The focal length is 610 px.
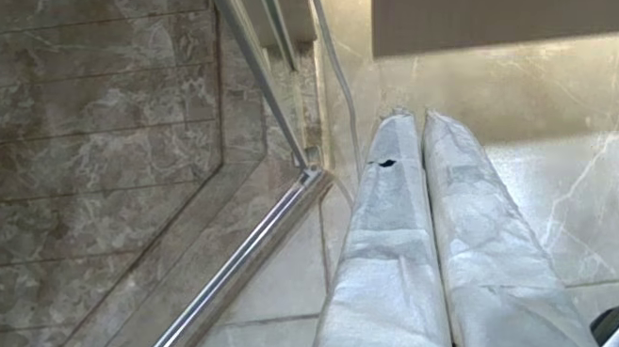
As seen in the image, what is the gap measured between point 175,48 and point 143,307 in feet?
1.078

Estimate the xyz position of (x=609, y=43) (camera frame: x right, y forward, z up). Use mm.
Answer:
(389, 758, 170)

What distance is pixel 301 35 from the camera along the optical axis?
0.735 m

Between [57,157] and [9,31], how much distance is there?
0.197m

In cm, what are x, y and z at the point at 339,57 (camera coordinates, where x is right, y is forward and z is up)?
(3.8, 79.2, 15.1)

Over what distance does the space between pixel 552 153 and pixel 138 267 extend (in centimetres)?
51.7

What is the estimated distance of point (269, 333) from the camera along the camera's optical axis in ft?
2.327

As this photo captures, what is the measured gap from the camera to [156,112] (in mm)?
780

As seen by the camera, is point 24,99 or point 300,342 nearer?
point 300,342

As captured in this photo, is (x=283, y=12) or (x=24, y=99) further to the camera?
(x=24, y=99)

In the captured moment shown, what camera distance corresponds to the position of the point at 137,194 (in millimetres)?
749

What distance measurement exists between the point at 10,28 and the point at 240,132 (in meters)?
0.341

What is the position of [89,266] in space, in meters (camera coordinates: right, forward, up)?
(-0.255, 0.726, -0.108)

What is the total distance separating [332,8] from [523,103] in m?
0.281

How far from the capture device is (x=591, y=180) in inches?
28.41

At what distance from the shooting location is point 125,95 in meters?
0.789

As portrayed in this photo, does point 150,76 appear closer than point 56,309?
No

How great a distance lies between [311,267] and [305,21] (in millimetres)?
291

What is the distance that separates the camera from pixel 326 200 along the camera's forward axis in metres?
0.750

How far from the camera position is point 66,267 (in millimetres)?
727

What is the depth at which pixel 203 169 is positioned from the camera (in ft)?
2.477
